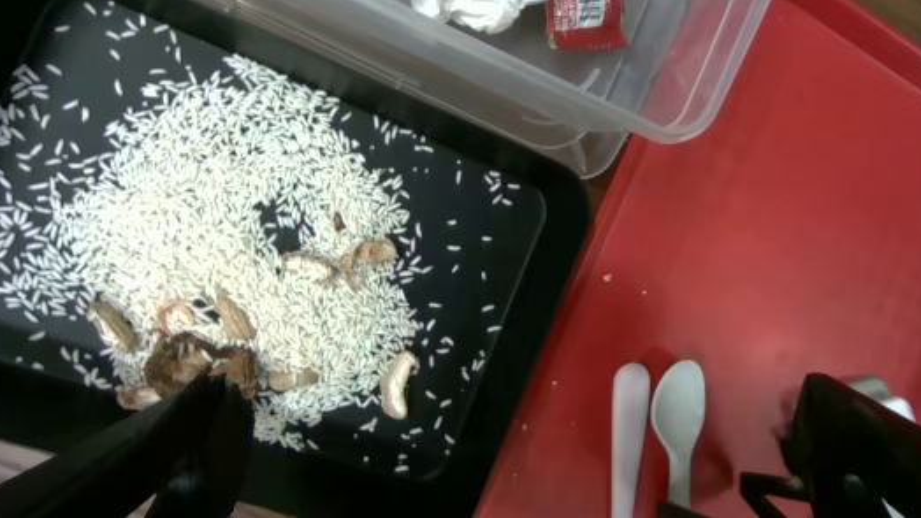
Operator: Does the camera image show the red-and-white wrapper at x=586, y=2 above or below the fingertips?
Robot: Above.
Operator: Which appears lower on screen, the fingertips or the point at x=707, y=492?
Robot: The point at x=707, y=492.
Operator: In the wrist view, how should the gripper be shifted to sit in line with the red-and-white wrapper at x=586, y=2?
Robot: 31 mm right, then 38 mm up.
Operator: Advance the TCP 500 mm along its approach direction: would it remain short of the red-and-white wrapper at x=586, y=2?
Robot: Nope.
